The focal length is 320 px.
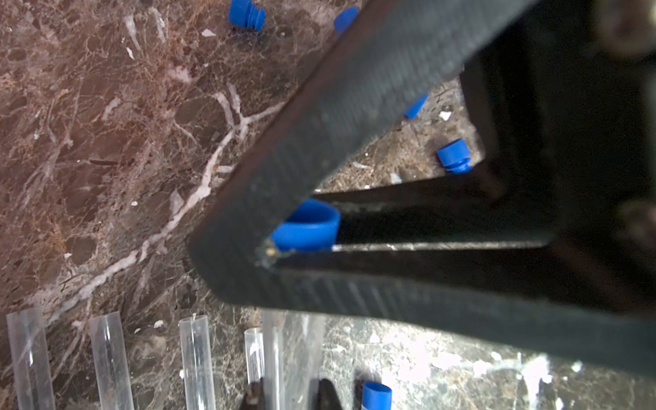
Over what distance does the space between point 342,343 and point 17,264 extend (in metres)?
0.188

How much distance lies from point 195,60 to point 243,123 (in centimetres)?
4.7

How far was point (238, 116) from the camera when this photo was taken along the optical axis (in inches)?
7.36

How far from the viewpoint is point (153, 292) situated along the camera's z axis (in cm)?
16.5

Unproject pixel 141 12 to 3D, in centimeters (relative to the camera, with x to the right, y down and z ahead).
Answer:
(-11.5, -11.1, 18.5)

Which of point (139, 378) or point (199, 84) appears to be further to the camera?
point (199, 84)

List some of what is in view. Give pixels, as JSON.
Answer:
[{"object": "tube", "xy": [291, 347]}]

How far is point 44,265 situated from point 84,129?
76mm

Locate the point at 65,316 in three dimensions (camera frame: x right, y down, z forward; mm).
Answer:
(-145, 58, 155)

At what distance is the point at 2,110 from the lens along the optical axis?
16.3cm

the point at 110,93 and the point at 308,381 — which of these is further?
the point at 110,93

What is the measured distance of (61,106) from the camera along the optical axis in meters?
0.169

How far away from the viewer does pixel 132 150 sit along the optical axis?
0.569ft

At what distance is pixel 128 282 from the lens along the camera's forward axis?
0.164m

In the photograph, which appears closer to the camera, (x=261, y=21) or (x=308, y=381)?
(x=308, y=381)

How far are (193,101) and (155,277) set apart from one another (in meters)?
0.099

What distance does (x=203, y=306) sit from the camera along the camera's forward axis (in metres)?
0.169

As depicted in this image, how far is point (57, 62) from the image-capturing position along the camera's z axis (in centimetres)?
17.2
